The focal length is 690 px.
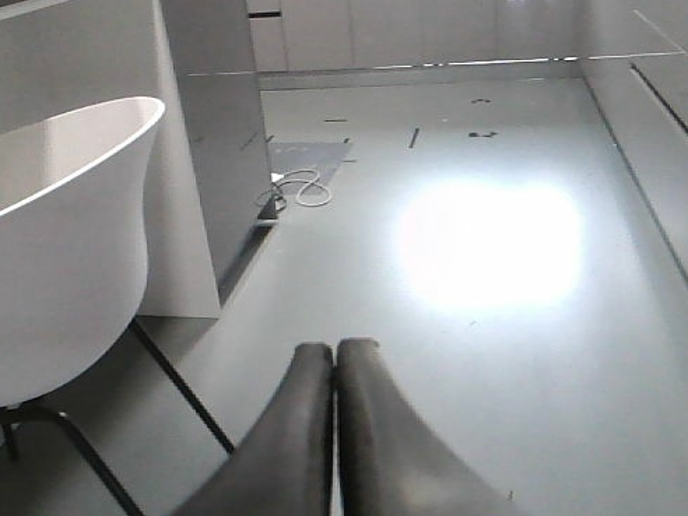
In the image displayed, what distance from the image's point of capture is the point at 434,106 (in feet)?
11.312

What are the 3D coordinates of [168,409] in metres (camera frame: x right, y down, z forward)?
(-0.388, 0.333, 1.551)

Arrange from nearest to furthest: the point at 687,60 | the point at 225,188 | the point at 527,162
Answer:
the point at 687,60
the point at 225,188
the point at 527,162

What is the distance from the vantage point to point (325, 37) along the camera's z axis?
3830mm

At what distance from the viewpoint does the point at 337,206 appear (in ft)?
8.080

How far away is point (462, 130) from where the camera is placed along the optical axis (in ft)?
10.100

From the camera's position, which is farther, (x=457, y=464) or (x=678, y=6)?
(x=678, y=6)

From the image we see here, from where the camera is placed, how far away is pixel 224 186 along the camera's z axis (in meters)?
1.907

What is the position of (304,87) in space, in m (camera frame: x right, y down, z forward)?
(-0.235, -1.001, 4.006)

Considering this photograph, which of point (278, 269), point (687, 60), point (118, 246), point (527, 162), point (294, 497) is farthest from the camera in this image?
point (527, 162)

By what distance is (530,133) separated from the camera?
9.782 ft

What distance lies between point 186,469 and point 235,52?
116.1 centimetres

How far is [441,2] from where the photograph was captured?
3627 mm

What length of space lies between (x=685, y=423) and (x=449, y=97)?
2.472 m

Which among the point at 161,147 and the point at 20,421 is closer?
the point at 20,421

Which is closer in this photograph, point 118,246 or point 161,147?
point 118,246

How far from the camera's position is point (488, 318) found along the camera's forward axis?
1.770 m

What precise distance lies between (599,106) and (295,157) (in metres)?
1.387

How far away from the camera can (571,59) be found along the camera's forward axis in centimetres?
366.2

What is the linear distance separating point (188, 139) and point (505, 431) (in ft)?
3.187

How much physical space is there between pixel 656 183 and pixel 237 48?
1.276 metres

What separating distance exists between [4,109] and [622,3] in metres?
2.013

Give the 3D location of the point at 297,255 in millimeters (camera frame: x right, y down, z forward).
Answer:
(-147, -8, 2162)
